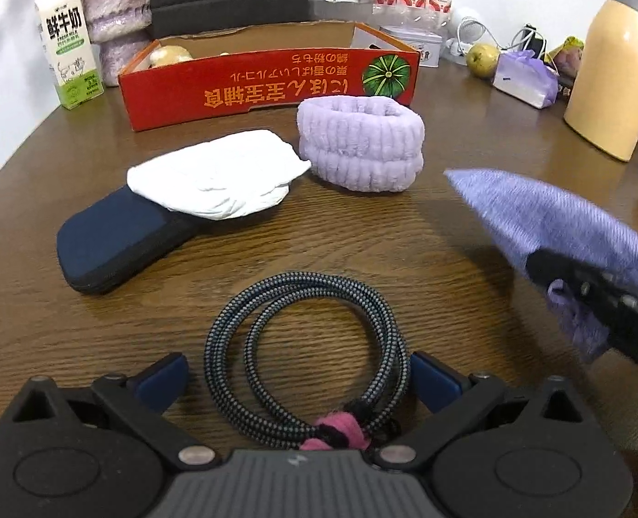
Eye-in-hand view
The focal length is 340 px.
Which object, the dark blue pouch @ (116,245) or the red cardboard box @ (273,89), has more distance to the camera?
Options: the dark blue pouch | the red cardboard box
the red cardboard box
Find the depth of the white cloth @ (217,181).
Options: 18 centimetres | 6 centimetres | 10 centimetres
18 centimetres
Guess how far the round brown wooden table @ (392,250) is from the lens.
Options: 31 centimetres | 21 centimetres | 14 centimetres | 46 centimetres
21 centimetres
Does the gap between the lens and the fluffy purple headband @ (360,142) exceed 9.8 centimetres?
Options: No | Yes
Yes
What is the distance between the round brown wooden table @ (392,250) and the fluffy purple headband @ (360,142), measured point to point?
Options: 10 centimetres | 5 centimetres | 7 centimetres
7 centimetres
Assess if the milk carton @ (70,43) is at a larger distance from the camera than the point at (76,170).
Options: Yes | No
Yes
